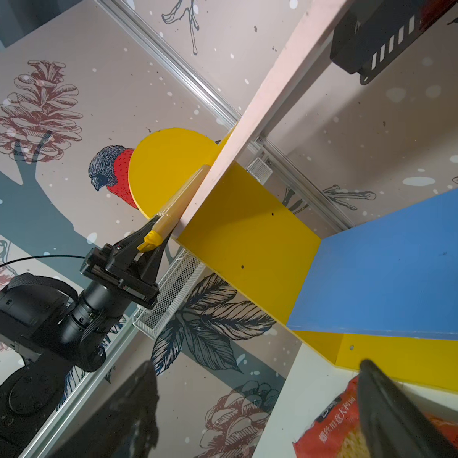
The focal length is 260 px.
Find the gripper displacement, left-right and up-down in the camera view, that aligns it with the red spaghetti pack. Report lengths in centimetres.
10.7 to the right, 32.2 down

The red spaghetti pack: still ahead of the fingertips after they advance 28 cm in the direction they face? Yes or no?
No

